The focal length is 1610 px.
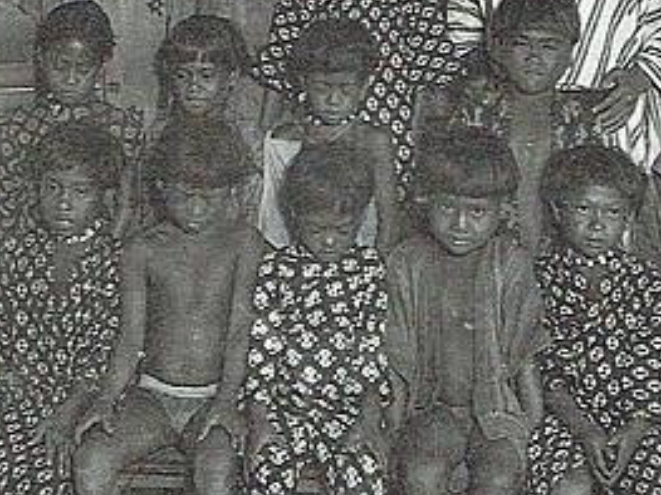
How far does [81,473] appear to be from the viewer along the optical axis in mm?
3484

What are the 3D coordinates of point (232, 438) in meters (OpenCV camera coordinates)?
(-0.21, 0.41, 3.49)

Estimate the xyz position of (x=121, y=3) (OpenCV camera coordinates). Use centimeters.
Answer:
(-57, -67, 445)

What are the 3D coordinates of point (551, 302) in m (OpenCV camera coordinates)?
(0.49, 0.12, 3.60)

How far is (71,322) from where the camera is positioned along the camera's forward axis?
3776mm

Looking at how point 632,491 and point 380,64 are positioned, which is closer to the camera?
point 632,491

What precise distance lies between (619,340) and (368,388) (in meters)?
0.56

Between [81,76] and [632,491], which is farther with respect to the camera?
[81,76]

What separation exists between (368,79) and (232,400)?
0.85 meters

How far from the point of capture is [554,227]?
3710 millimetres

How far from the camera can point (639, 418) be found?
136 inches

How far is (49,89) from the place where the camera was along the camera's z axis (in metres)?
4.10

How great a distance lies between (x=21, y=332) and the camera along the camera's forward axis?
12.4 ft

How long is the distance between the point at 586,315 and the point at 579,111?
580mm

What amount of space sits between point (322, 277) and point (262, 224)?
0.57 metres

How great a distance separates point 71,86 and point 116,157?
0.33 metres

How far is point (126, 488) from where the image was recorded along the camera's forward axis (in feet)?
11.8

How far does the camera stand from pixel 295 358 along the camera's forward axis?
11.6ft

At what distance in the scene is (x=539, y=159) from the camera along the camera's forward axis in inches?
152

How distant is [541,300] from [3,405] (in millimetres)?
1216
